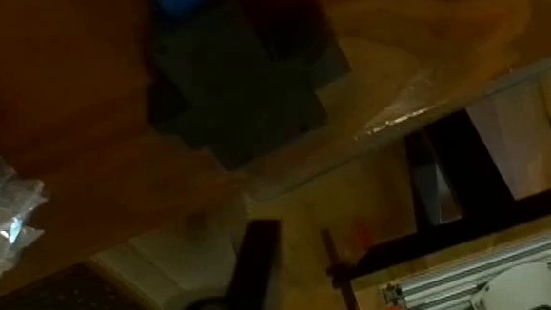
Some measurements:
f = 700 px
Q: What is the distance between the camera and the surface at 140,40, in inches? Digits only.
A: 14.4
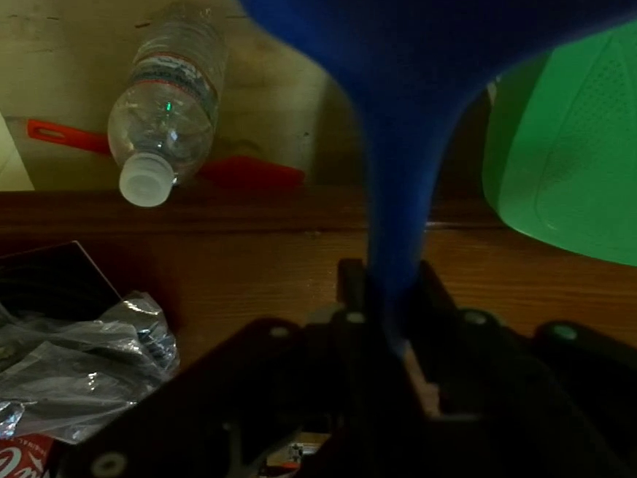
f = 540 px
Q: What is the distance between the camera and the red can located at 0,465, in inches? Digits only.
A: 16.6
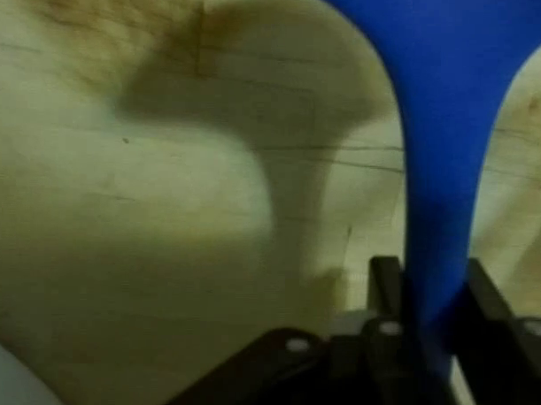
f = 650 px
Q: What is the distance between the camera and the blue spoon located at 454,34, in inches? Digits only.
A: 4.6
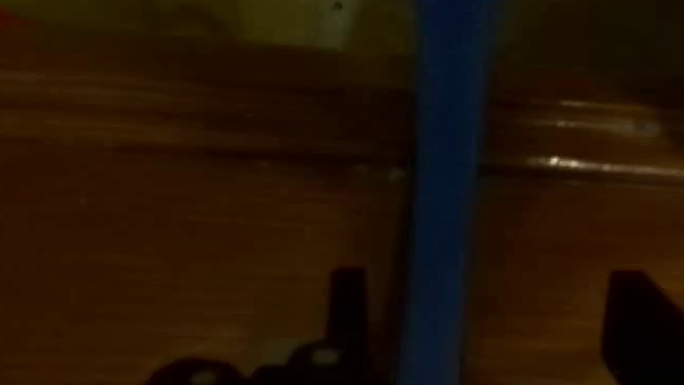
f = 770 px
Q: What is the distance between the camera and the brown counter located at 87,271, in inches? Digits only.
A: 7.6
